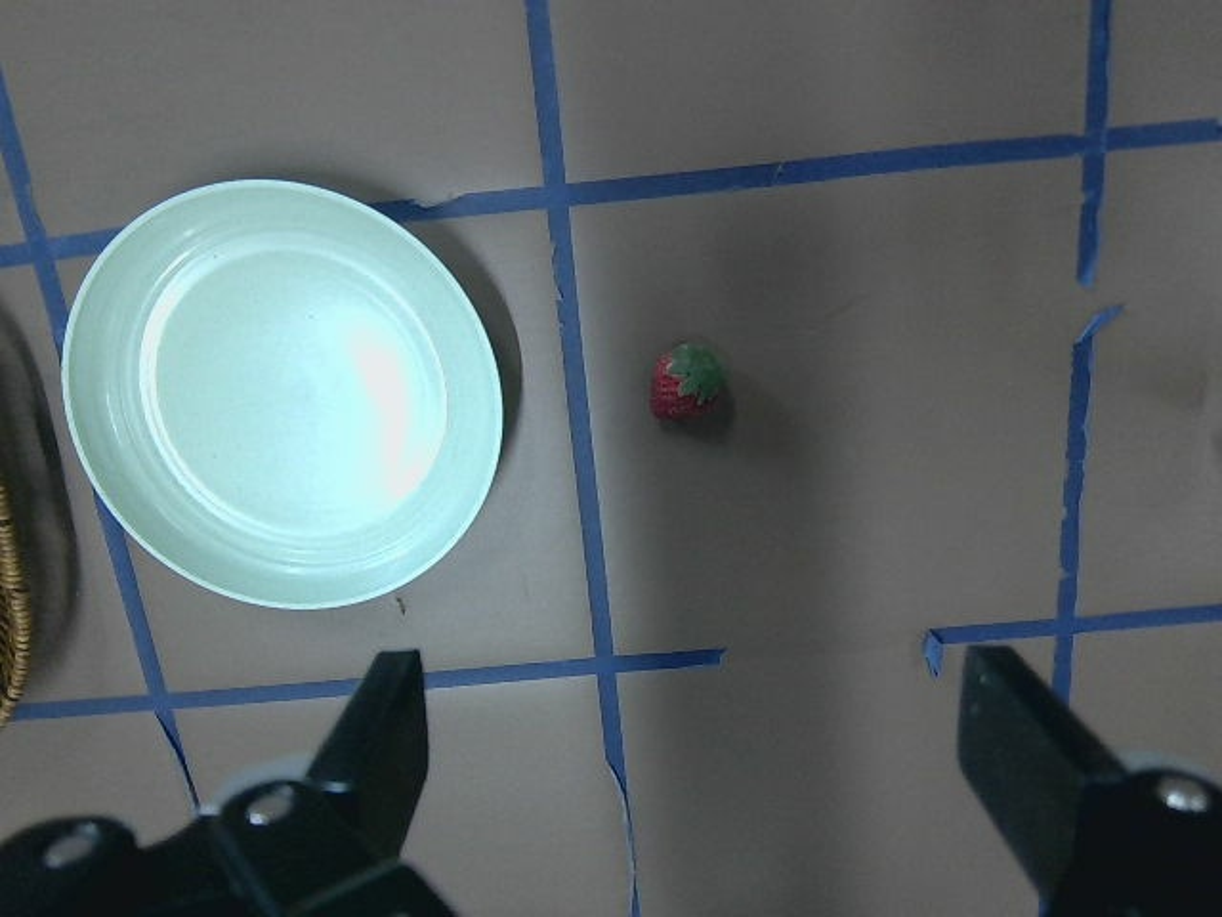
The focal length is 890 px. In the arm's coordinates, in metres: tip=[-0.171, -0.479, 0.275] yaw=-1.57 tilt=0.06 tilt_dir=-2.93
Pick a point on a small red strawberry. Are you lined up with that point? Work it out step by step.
Small red strawberry: at (690, 377)
Where the gripper would land: (656, 396)
Offset right in the picture ≈ 0.014 m
Offset up in the picture ≈ 0.008 m
Picture right, in the arm's axes = (cos(yaw), sin(yaw)) = (cos(-1.57), sin(-1.57)) = (0.001, -1.000)
Picture up, in the arm's axes = (-sin(yaw), cos(yaw)) = (1.000, 0.001)
Move = offset right × picture right + offset up × picture up = 0.014 × (0.001, -1.000) + 0.008 × (1.000, 0.001) = (0.008, -0.014) m
New position = tip + move = (-0.171, -0.479) + (0.008, -0.014) = (-0.163, -0.493) m
Length of the move = √(0.008² + (-0.014)²) = 0.016 m
Lined up (within 0.02 m)? 0.016 < 0.02, so yes
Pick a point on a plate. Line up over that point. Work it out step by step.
Plate: at (281, 386)
Where the gripper would land: (656, 396)
Offset right in the picture ≈ -0.174 m
Offset up in the picture ≈ 0.003 m
Picture right, in the arm's axes = (cos(yaw), sin(yaw)) = (cos(-1.57), sin(-1.57)) = (0.001, -1.000)
Picture up, in the arm's axes = (-sin(yaw), cos(yaw)) = (1.000, 0.001)
Move = offset right × picture right + offset up × picture up = -0.174 × (0.001, -1.000) + 0.003 × (1.000, 0.001) = (0.003, 0.174) m
New position = tip + move = (-0.171, -0.479) + (0.003, 0.174) = (-0.168, -0.305) m
Length of the move = √(0.003² + 0.174²) = 0.174 m
Already lined up (within 0.02 m)? 0.174 ≥ 0.02, so no
